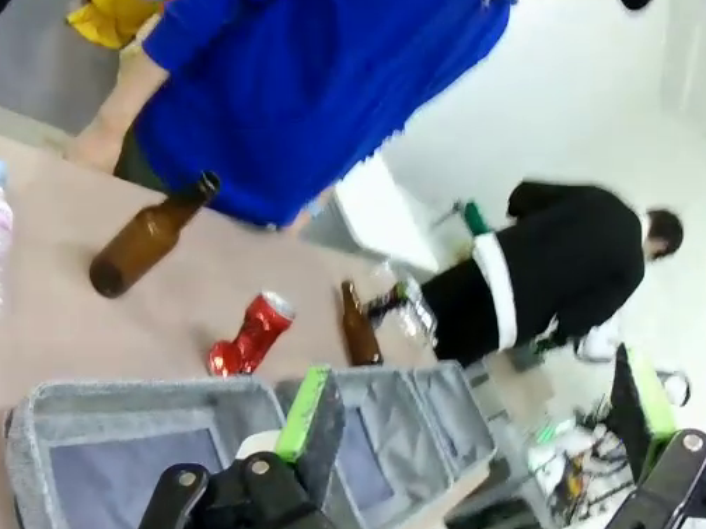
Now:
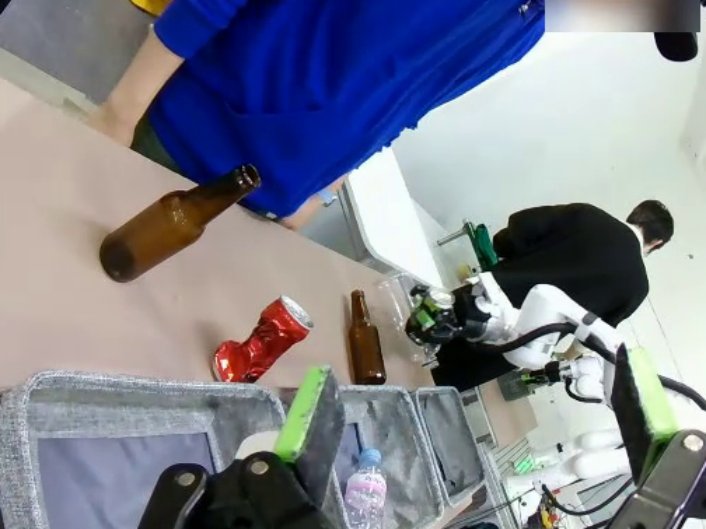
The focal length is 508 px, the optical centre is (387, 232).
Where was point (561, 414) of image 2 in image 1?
[575, 380]
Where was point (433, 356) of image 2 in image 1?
[432, 334]
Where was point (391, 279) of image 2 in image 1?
[382, 267]
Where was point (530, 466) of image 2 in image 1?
[551, 435]
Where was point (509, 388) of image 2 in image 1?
[520, 361]
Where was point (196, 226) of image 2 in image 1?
[170, 233]
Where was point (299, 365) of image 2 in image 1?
[289, 356]
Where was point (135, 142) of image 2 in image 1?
[118, 167]
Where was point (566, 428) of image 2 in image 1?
[583, 393]
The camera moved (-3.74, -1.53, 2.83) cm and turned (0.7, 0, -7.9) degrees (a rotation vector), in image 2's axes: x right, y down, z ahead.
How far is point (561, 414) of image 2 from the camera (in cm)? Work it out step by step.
In image 1: (575, 380)
Lens distortion: too large to triangulate
Depth by eye ≈ 321.7 cm
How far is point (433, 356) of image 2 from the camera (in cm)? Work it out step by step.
In image 1: (432, 334)
Lens distortion: small
Corrected for the turn = (432, 334) rotated by (-0.7, 0, 7.9) degrees = (417, 346)
Parallax in x = 417 − 433 = -16 px
Pixels from centre = 417 − 387 = 30 px
Depth = (focal length × move right − pixels from centre × move ahead) ÷ parallax = (508 × (-3.74) − 30 × 2.83) ÷ (-16) = (-1899.92 − 84.9) ÷ (-16) = -1984.82 ÷ (-16) = 124.1 cm
